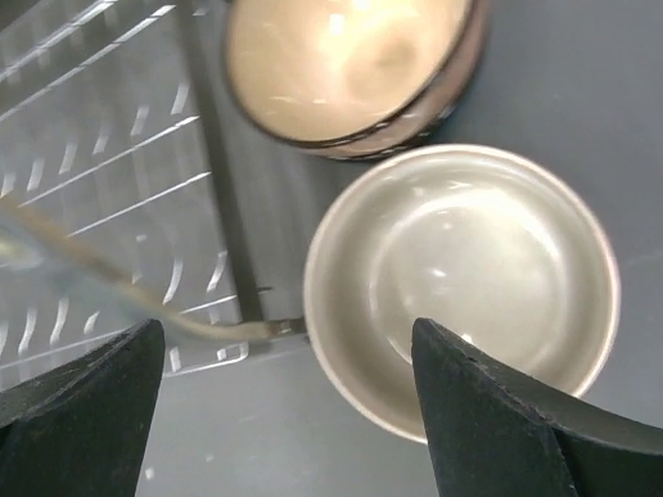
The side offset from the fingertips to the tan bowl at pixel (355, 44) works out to thirty-five millimetres to the right.
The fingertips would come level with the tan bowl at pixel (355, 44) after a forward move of one hundred ninety-one millimetres.
